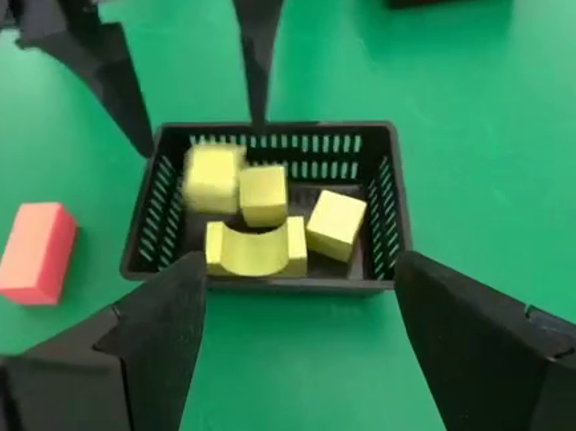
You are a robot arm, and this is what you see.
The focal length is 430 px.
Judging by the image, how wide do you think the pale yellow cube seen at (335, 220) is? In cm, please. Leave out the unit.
2.9

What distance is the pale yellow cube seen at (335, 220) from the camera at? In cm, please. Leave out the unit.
25.6

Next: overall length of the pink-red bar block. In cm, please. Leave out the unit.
6.4

